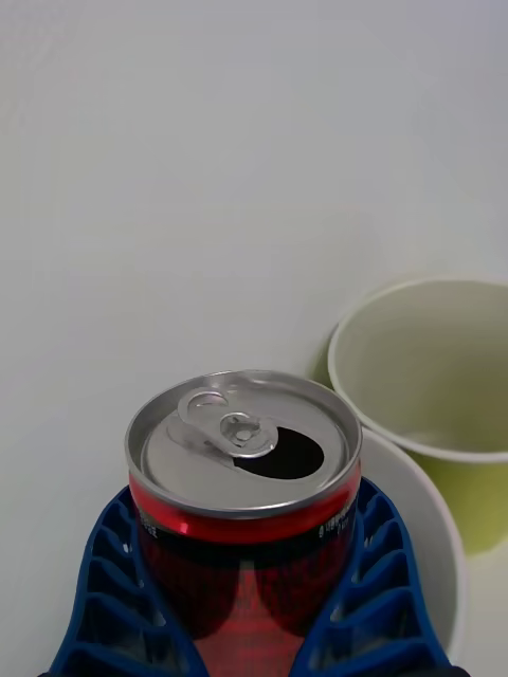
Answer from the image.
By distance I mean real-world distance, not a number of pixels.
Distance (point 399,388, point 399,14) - 33.9 cm
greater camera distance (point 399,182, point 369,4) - point 399,182
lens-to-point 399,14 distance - 32.5 cm
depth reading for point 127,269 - 25.0 cm
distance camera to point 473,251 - 46.5 cm
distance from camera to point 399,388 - 45.4 cm
